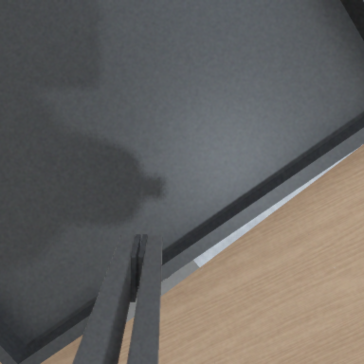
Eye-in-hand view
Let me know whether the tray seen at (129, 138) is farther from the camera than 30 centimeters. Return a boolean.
False
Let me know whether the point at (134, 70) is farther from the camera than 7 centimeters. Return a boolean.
True
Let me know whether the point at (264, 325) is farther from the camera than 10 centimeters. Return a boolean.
True
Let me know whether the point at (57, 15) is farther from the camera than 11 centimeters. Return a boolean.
True
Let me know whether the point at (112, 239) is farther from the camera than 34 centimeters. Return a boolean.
False
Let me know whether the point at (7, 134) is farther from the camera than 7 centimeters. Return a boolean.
True
